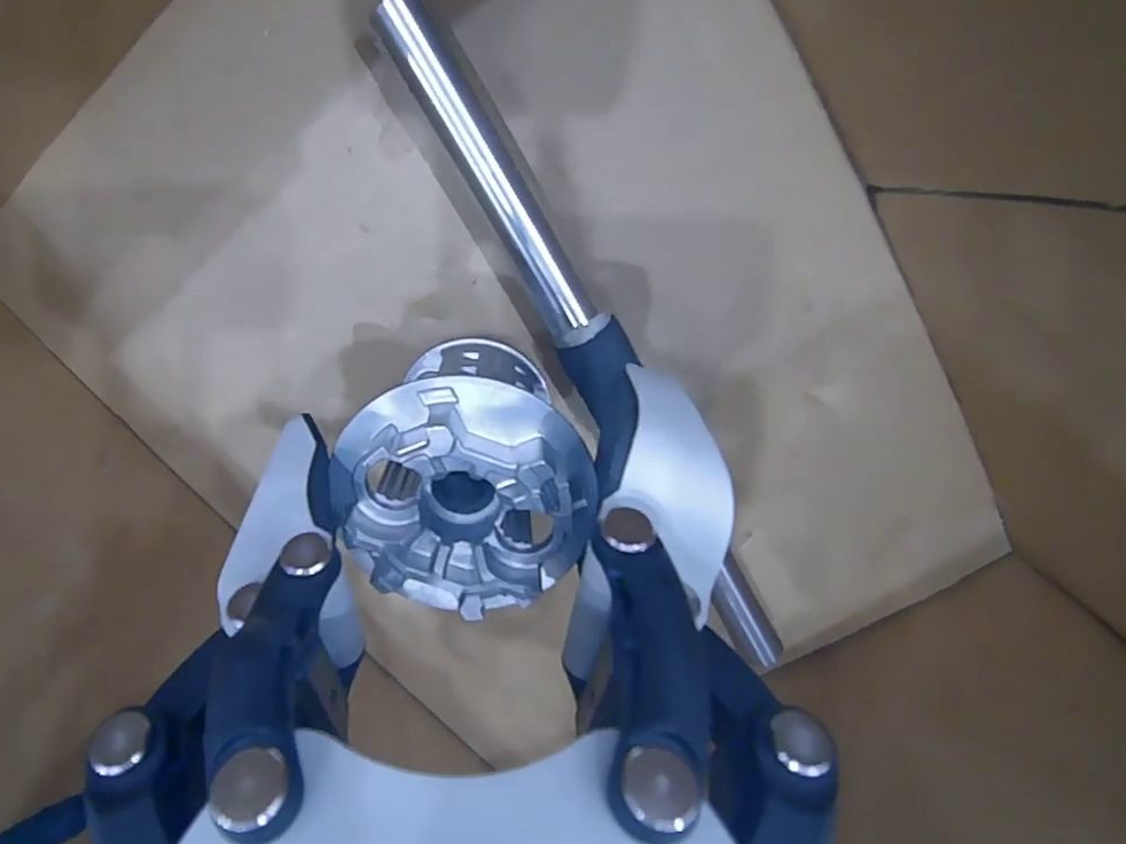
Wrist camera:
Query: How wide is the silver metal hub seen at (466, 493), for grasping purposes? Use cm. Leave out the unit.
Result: 5.4
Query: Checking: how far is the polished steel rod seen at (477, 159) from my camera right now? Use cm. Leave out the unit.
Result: 13.1
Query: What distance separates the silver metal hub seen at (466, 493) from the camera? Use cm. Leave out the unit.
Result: 12.3
